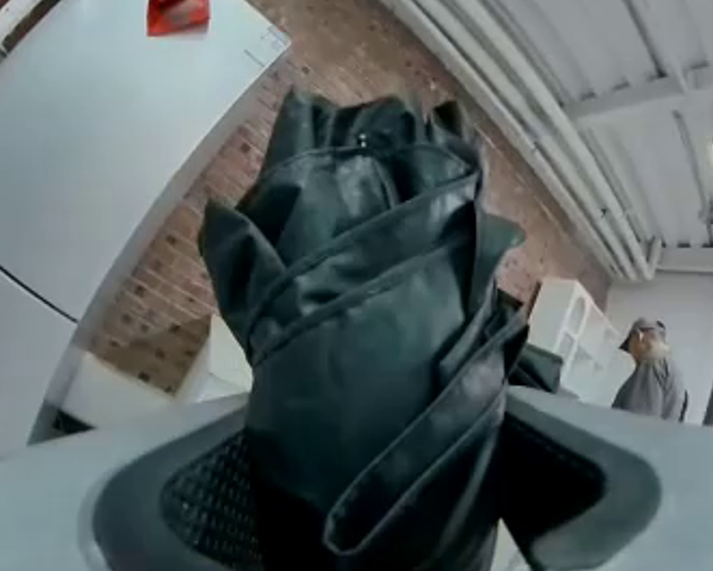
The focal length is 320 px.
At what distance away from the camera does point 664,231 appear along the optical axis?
2179mm

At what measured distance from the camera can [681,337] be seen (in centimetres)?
205.0

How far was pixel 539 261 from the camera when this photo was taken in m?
2.15

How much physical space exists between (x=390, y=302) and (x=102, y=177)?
29.98 inches

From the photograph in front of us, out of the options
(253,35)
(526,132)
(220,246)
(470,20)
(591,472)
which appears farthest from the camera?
(526,132)

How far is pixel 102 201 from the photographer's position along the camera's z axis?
22.87 inches

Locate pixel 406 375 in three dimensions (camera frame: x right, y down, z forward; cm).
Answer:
(1.2, 2.4, 8.3)

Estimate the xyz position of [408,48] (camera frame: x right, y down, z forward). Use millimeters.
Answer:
(263, -1272, 1451)

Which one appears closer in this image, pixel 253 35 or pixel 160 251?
pixel 253 35

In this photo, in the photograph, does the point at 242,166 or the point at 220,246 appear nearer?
the point at 220,246

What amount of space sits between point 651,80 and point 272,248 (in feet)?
7.44

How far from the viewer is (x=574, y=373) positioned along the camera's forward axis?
2.04 m

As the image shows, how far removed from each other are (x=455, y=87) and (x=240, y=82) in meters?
1.46

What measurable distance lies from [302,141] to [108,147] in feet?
2.39

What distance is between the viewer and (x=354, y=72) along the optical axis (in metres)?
1.35

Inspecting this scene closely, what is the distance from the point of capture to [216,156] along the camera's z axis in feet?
3.90

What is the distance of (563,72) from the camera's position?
4.891 feet

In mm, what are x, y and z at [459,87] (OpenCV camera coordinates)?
(605, -1168, 1637)

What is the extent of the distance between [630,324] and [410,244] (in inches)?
136.61

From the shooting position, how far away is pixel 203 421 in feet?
0.29

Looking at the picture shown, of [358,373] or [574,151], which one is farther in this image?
[574,151]

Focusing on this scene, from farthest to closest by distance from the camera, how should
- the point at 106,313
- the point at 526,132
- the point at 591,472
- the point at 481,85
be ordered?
the point at 526,132 > the point at 481,85 > the point at 106,313 > the point at 591,472

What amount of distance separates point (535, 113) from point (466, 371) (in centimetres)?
205.7
